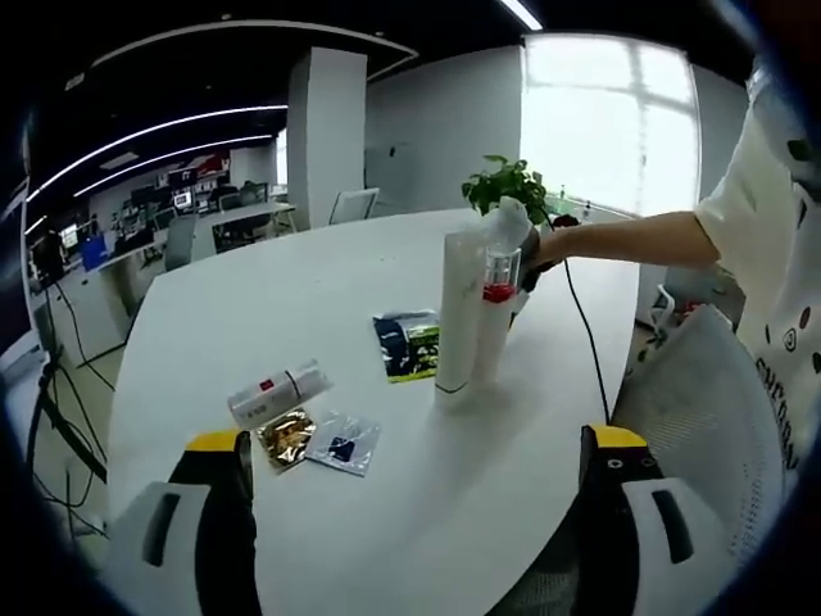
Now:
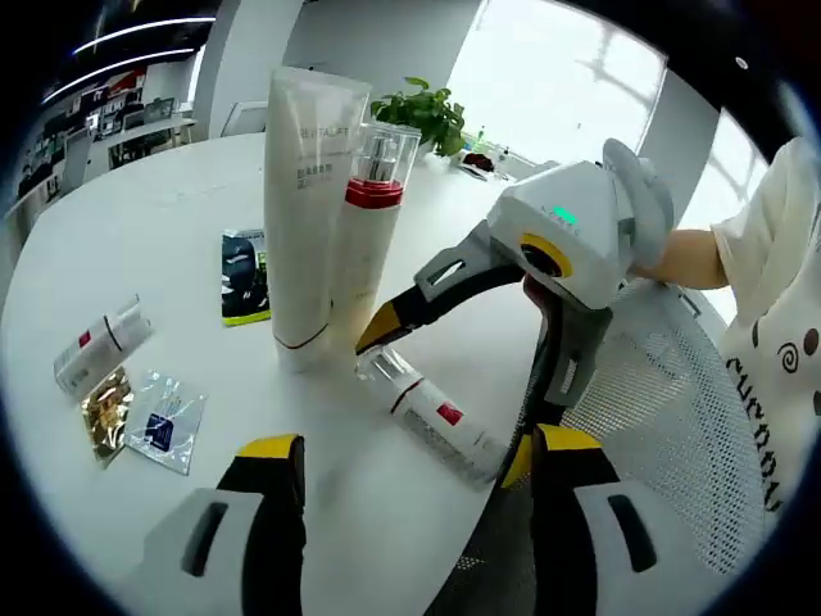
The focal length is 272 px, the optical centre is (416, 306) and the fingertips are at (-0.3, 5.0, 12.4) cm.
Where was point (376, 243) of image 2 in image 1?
[501, 323]
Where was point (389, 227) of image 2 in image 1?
[509, 312]
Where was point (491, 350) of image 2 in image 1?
[581, 386]
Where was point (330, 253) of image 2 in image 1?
[475, 334]
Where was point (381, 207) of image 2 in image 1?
[503, 300]
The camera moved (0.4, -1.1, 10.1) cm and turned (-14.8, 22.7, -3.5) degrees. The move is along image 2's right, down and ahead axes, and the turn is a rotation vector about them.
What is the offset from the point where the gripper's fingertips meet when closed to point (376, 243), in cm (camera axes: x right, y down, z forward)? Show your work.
Match in image 1: (501, 323)
Lens distortion: too large to triangulate
Depth by eye ~ 16.6 cm
Right of the camera ~ -2.5 cm
Down from the camera ~ -4.0 cm
Offset = (right, down, depth) - fingertips = (-2.5, -4.0, 16.6) - (-0.3, 5.0, 12.4) = (-2.2, -9.0, 4.2) cm
If I closed now, would that point be between the fingertips? no
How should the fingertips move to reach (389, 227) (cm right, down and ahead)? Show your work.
Match in image 1: (509, 312)
Lens distortion: too large to triangulate
Depth by eye ~ 16.6 cm
Right of the camera ~ -1.7 cm
Down from the camera ~ -5.0 cm
Offset = (right, down, depth) - fingertips = (-1.7, -5.0, 16.6) - (-0.3, 5.0, 12.4) = (-1.4, -10.0, 4.2) cm
If I closed now, would that point be between the fingertips? no
